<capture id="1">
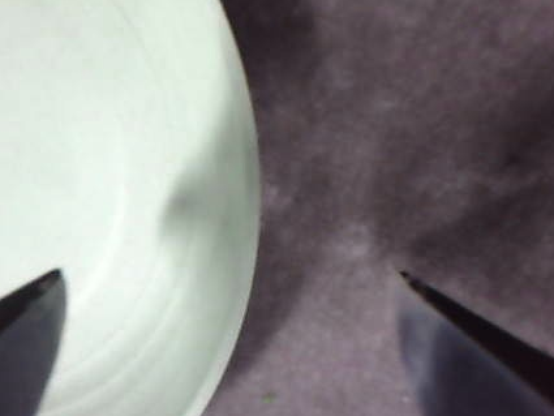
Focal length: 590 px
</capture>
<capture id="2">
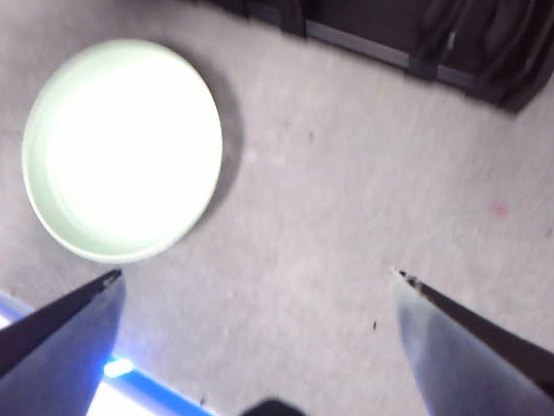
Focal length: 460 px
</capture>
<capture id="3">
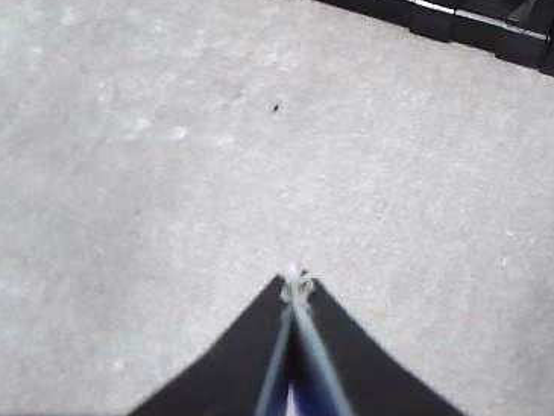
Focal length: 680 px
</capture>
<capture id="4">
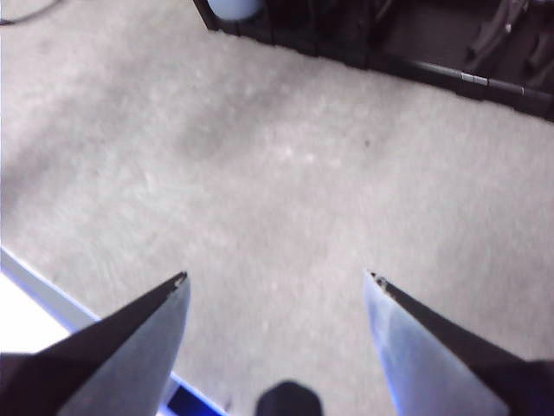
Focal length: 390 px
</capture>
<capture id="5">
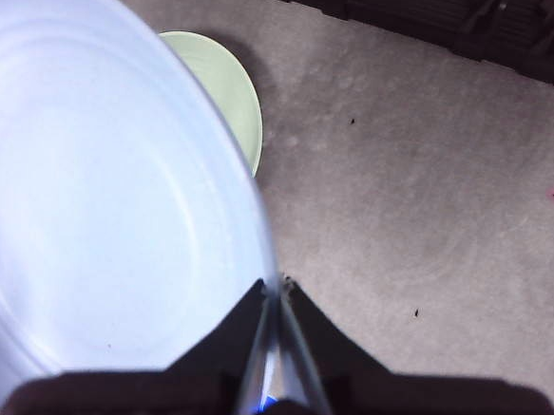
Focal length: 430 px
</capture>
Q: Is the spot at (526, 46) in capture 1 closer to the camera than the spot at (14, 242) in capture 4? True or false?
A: True
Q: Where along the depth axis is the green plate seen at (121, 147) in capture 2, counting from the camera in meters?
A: 0.442
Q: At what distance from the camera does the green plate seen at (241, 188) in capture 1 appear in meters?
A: 0.140
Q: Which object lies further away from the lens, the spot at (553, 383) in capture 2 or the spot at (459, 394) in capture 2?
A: spot at (459, 394) in capture 2
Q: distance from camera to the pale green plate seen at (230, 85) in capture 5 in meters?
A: 0.395
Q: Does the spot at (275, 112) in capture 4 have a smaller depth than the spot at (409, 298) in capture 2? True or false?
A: False
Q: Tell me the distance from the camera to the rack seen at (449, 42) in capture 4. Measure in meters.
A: 0.383
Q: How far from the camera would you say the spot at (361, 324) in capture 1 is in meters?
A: 0.152
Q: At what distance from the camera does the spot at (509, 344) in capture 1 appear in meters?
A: 0.103
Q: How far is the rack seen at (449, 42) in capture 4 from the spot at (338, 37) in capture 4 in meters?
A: 0.110
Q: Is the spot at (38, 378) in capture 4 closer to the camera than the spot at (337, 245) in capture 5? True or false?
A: True
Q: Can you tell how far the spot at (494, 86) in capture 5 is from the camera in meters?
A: 0.327
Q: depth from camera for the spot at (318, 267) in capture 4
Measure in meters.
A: 0.327
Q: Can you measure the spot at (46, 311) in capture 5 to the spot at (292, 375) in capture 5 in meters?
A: 0.151
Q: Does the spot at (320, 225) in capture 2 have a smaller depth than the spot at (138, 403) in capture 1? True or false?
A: False
